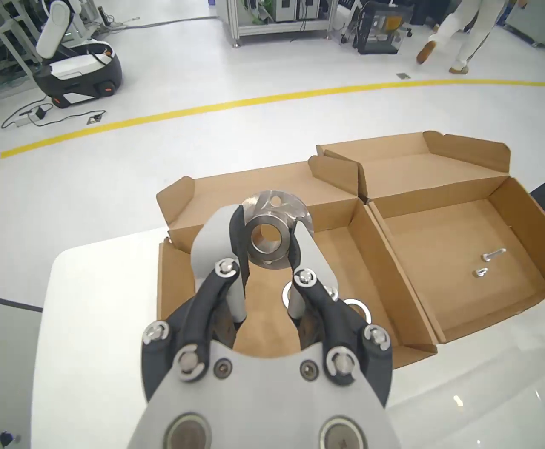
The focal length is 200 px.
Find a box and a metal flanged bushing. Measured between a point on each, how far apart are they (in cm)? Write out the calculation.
Box: pixel (445, 201), depth ≈ 38.1 cm
Metal flanged bushing: pixel (277, 209), depth ≈ 13.1 cm
Offset in the image plane ≈ 34.5 cm
Depth offset = 38.1 - 13.1 = 25.0 cm
Distance = √(offset in the image plane² + depth offset²) = √(34.5² + 25.0²) = 42.6 cm
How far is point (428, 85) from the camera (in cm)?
188.5
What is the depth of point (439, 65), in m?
2.12
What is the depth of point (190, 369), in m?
0.06
